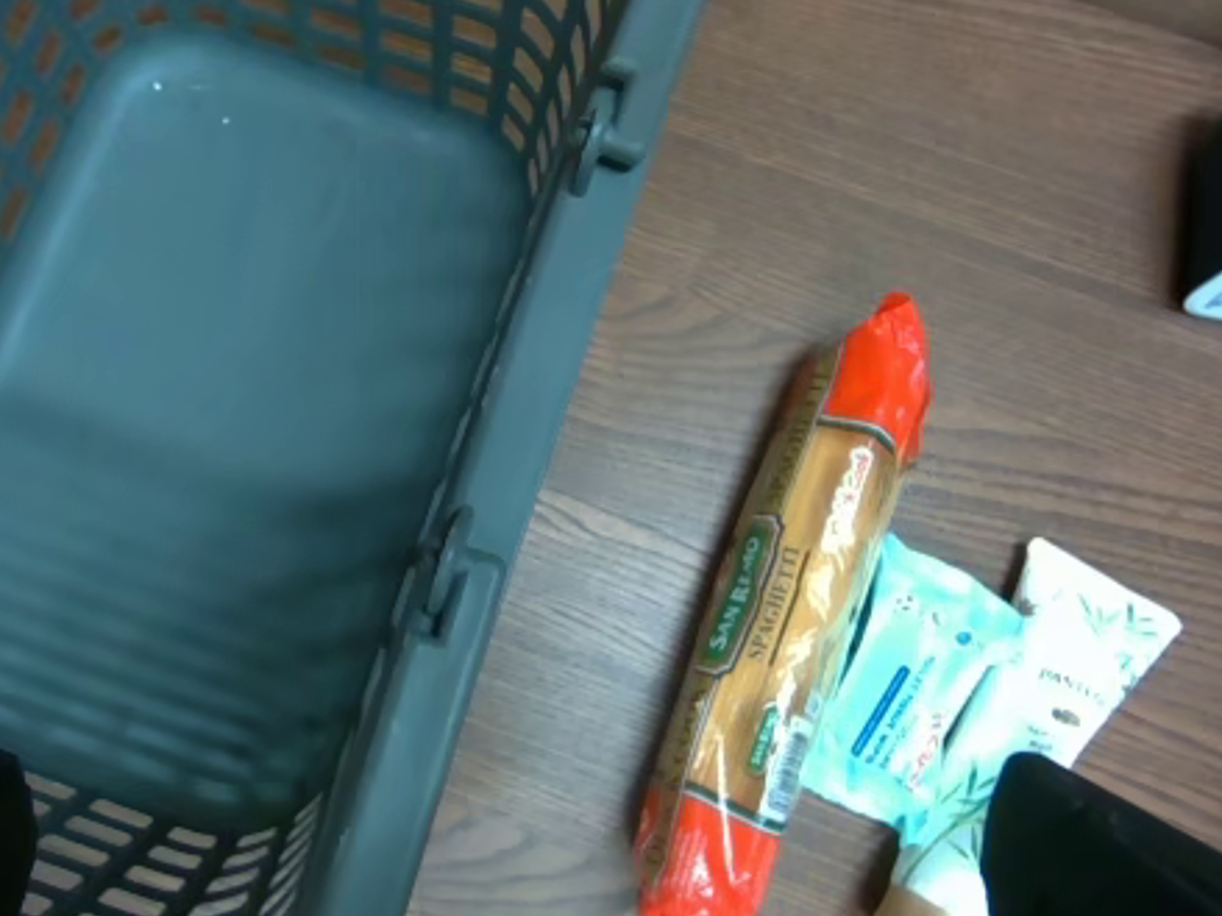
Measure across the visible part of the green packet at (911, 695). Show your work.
Physical size ≈ 12.4 cm
Edges: (867, 813), (959, 568)
Size in the image = √((959 - 867)² + (813 - 568)²) = 262 px
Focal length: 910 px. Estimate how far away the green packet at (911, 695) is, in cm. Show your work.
Depth = focal length × physical size / size in the image = 910 × 12.4 / 262 = 43.1 cm
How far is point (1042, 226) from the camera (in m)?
0.495
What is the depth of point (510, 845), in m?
0.432
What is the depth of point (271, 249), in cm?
44.8
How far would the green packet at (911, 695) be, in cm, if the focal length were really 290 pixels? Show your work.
Depth = focal length × physical size / size in the image = 290 × 12.4 / 262 = 13.7 cm
